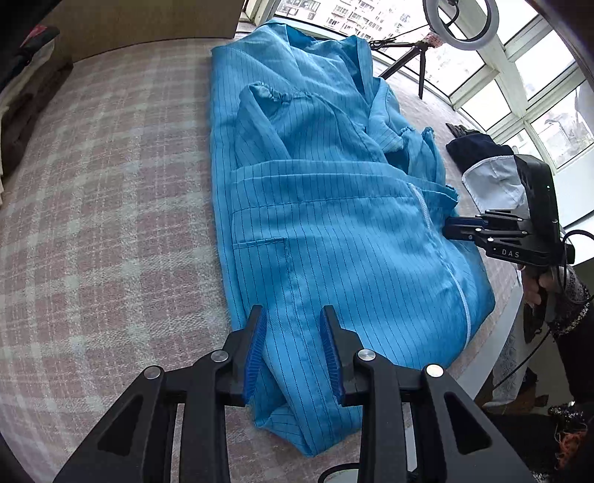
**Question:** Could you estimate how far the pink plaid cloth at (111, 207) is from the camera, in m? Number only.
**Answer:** 0.127

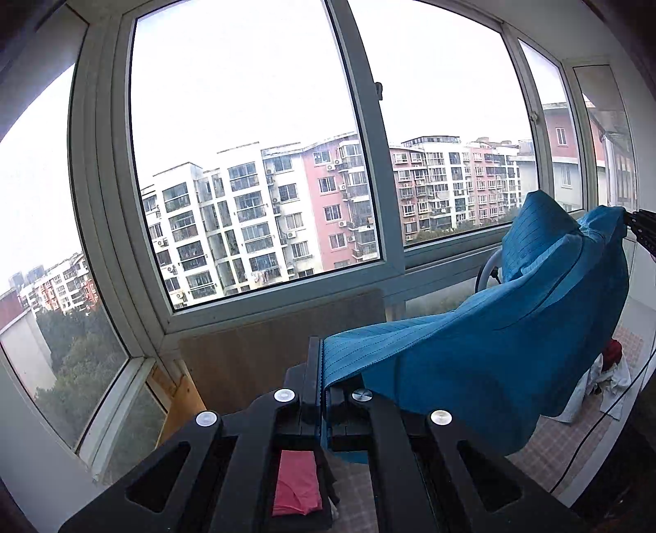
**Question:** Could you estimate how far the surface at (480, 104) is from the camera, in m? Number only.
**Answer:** 0.582

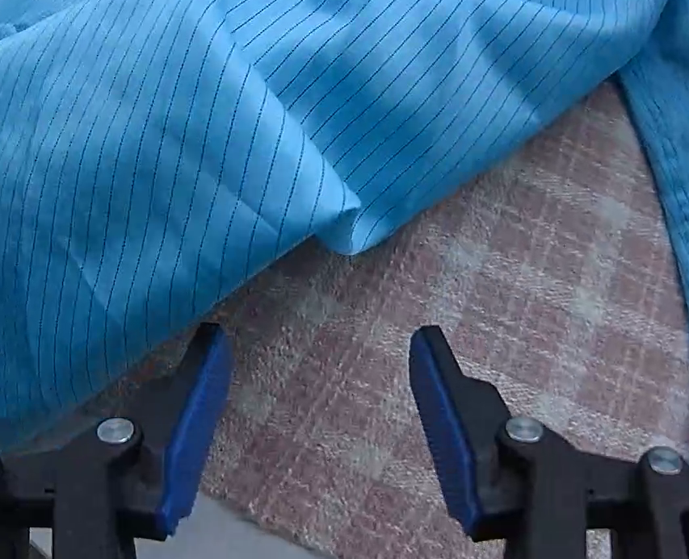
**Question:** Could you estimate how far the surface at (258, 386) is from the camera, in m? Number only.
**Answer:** 0.166

